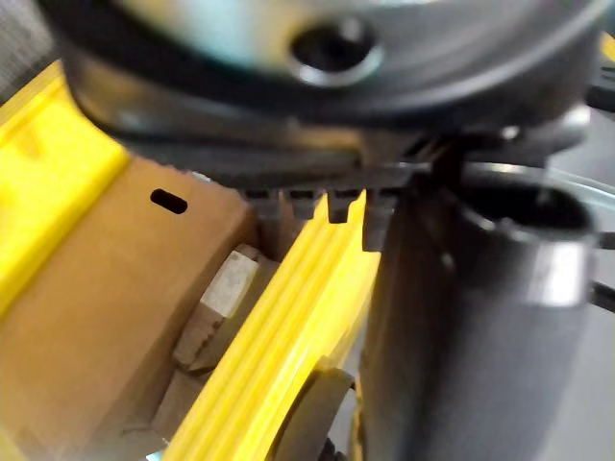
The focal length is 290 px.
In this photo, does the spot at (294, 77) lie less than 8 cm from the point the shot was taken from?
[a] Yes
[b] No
a
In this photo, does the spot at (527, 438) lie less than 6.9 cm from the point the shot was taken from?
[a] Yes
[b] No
a
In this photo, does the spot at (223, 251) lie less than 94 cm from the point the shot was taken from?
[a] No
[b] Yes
b
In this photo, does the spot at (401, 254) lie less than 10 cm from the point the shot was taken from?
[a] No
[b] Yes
b
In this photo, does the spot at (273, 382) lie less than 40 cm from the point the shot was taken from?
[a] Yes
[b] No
a
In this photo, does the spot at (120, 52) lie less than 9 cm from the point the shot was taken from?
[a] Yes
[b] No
a
